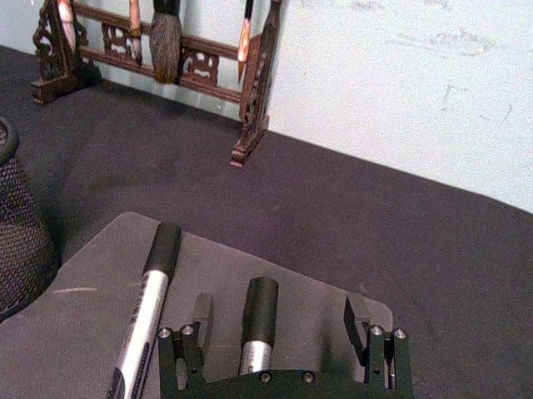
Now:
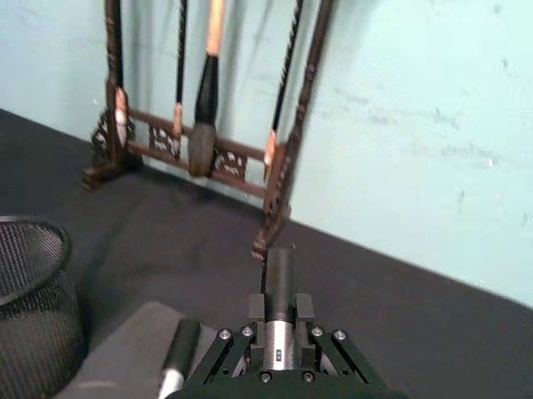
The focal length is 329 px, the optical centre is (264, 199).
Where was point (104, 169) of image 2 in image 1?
[55, 81]
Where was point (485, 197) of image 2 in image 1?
[472, 90]
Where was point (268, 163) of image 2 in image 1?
[242, 59]
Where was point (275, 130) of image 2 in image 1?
[248, 19]
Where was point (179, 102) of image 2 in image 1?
out of view
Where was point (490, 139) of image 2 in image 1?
[483, 20]
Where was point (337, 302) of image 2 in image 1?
[321, 204]
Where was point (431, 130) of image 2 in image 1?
[421, 15]
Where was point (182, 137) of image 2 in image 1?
[142, 35]
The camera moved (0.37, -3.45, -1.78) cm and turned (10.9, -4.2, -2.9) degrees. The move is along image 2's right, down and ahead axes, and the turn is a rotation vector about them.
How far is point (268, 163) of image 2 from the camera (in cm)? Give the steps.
Match in image 1: (242, 59)
Lens distortion: small
Corrected for the turn = (242, 59) rotated by (-10.9, 4.2, 2.9) degrees = (272, 128)
Parallax in y = 128 - 163 = -35 px
Pixels from centre = 128 - 199 = -71 px
Depth = (focal length * move down - pixels from centre * move ahead) / parallax = (329 * (-3.45) - (-71) * (-1.78)) / (-35) = (-1135.05 - 126.38) / (-35) = -1261.43 / (-35) = 36.0 cm
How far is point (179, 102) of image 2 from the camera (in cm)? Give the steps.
Match in image 1: out of view, so can't triangulate
Estimated depth ≈ 37.1 cm
